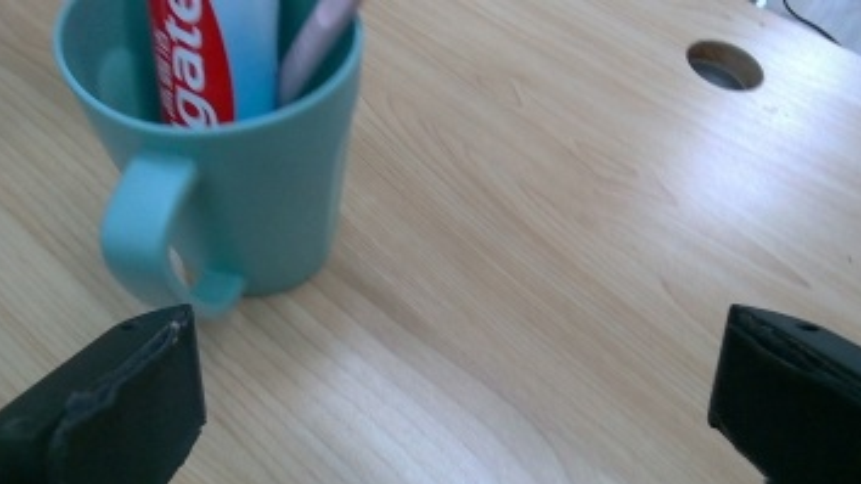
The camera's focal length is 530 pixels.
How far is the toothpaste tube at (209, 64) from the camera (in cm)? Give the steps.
Actual size: about 3.6 cm
Opposite edges: (156, 64), (276, 64)
Apparent size = 276 - 156 = 120 px
Depth = focal length * actual size / apparent size = 530 * 3.6 / 120 = 15.9 cm
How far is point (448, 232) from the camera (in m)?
0.25
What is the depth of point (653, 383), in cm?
22.3
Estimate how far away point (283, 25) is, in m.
0.18
